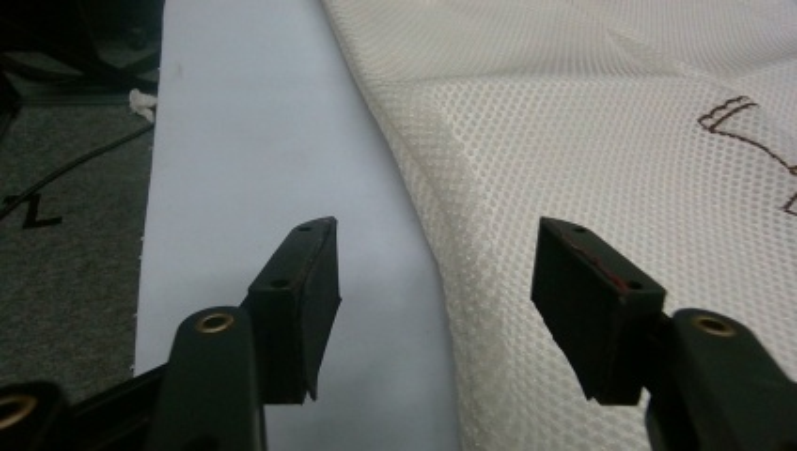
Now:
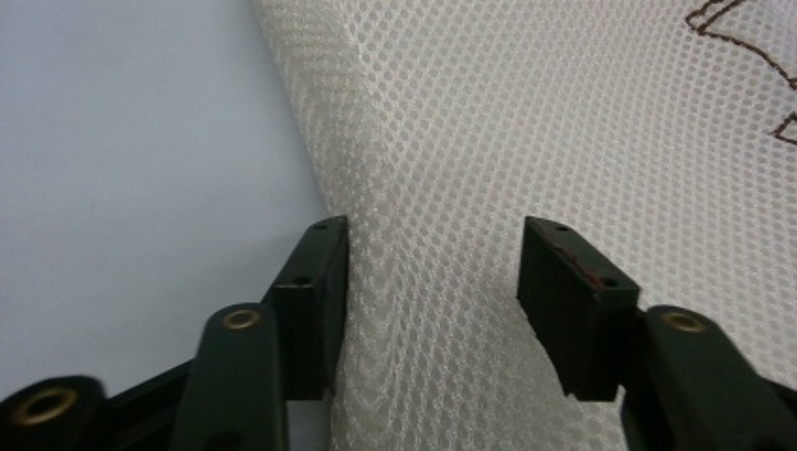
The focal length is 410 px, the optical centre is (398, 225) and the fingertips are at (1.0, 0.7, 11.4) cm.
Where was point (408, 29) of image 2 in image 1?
[491, 126]
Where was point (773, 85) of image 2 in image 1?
[776, 171]
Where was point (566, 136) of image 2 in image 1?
[615, 206]
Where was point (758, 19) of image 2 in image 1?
[756, 122]
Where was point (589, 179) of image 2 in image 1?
[637, 240]
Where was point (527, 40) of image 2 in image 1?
[578, 135]
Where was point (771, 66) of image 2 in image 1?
[772, 157]
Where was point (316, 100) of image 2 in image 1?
[421, 165]
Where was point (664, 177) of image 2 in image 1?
[698, 240]
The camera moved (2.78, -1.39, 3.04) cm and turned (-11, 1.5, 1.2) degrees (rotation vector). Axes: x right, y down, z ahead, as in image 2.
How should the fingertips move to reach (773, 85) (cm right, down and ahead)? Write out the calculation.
Same point in image 1: (776, 171)
Lens distortion: small
Without the rotation = (776, 171) rotated by (11, -1.5, -1.2) degrees = (771, 82)
Parallax in y = 82 - 85 = -3 px, too small to triangulate
Depth by eye ≈ 15.8 cm
Right of the camera ≈ 14.6 cm
Down from the camera ≈ -5.5 cm
From the fingertips = (right, down, depth) - fingertips = (14.6, -5.5, 15.8) - (1.0, 0.7, 11.4) = (13.6, -6.2, 4.4) cm
Between the fingers? no
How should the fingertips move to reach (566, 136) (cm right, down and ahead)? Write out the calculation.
Same point in image 1: (615, 206)
Lens distortion: small
Without the rotation = (615, 206) rotated by (11, -1.5, -1.2) degrees = (606, 122)
Parallax in x = 606 - 566 = 40 px
Pixels from centre = 606 - 398 = 208 px
Depth = (focal length × move right - pixels from centre × move ahead) / parallax = (410 × 2.78 - 208 × 3.04) / 40 = (1139.8 - 632.32) / 40 = 507.48 / 40 = 12.7 cm
Right of the camera = (x - centre x) × depth / focal length = (566 - 398) × 12.7 / 410 = 5.2 cm
Down from the camera = (y - centre y) × depth / focal length = (136 - 225) × 12.7 / 410 = -2.8 cm
From the fingertips = (right, down, depth) - fingertips = (5.2, -2.8, 12.7) - (1.0, 0.7, 11.4) = (4.2, -3.5, 1.3) cm
Between the fingers? no
